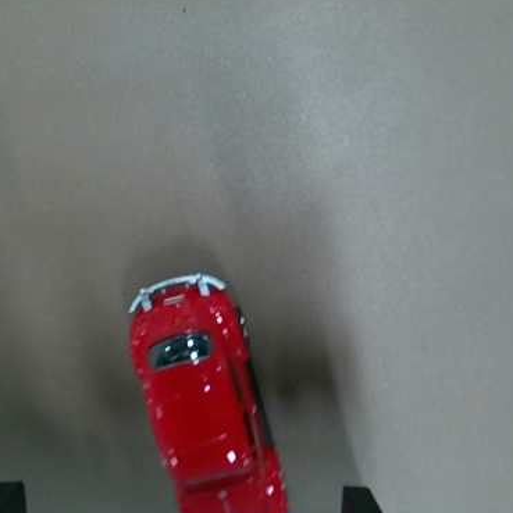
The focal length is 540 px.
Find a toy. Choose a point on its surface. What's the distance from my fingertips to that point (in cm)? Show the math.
Where the fingertips would meet: at (189, 499), depth ≈ 16.4 cm
Toy: at (188, 342), depth ≈ 19.8 cm
Ahead = object depth - fingertip depth = 19.8 - 16.4 = 3.4 cm
Right of the fingertips ≈ -0.2 cm
Down from the fingertips ≈ -4.5 cm
Distance = sqrt(ahead^2 + right^2 + down^2) = sqrt(3.4^2 + (-0.2)^2 + (-4.5)^2) = 5.6 cm
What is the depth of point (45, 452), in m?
0.244
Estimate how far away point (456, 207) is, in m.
0.213
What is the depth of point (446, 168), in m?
0.211
